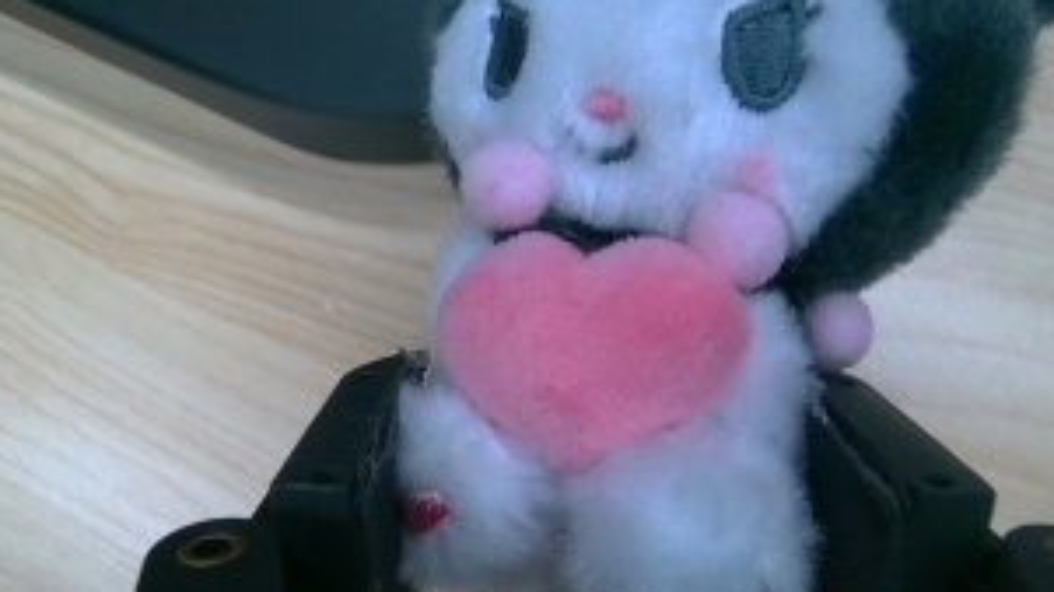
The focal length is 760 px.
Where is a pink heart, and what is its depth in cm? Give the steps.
Location: (593, 341)
Edge pixels: (501, 426), (682, 245)
Size in the image = √((682 - 501)² + (426 - 245)²) = 256 px
Actual size ≈ 2.6 cm
Depth = focal length · actual size / size in the image = 760 · 2.6 / 256 = 7.7 cm
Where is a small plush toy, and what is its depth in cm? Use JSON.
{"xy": [723, 131], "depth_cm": 7.7}
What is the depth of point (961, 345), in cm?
18.7
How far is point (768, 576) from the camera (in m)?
0.075
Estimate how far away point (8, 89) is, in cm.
19.7
